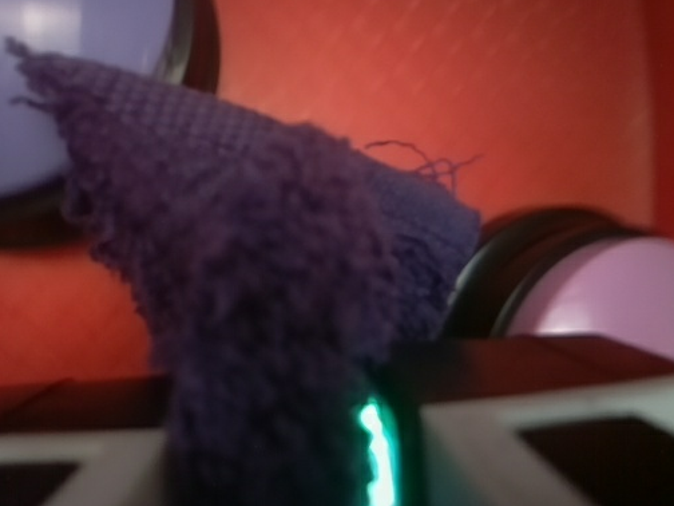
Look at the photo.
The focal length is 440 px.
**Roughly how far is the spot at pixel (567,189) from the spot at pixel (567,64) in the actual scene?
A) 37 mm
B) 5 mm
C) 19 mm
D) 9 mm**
A

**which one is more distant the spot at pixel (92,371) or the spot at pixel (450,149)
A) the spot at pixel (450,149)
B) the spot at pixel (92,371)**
A

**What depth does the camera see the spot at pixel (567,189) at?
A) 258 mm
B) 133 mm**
B

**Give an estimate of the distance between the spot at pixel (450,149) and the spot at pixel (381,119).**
21 mm

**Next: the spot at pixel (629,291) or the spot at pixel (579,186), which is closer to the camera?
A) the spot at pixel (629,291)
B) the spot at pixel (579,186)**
A

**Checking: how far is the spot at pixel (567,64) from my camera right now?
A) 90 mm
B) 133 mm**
B

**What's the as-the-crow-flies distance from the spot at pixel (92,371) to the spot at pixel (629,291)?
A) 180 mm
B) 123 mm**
B

